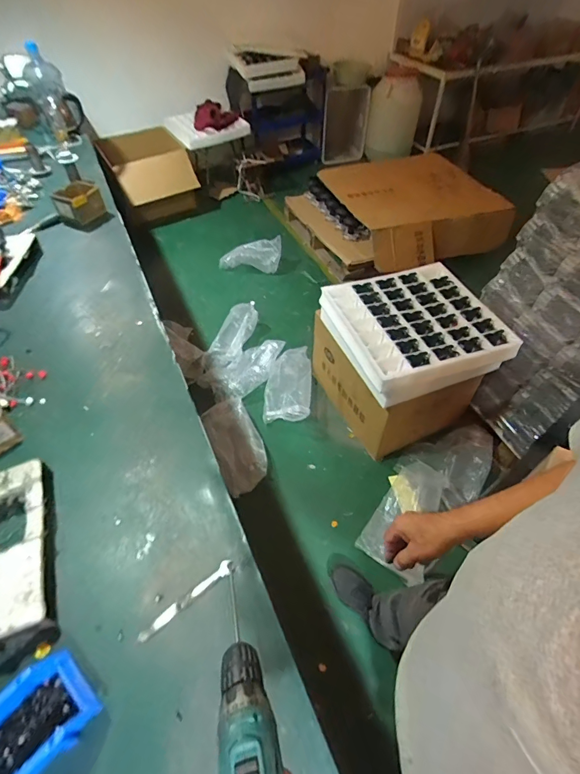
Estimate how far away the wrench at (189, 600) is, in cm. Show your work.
Edges: (138, 642), (232, 563)
Real span across the view ~ 22.3 cm
Apparent span = sqrt((232 - 138)**2 + (642 - 563)**2) = 123 px
Focal length ~ 390 px
Distance from the camera = focal length * real span / apparent span = 390 * 22.3 / 123 = 70.7 cm
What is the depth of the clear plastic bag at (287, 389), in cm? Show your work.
Edges: (289, 348), (286, 421)
Real span across the view ~ 34.3 cm
Apparent span = sqrt((289 - 286)**2 + (421 - 348)**2) = 73 px
Distance from the camera = focal length * real span / apparent span = 390 * 34.3 / 73 = 183.2 cm
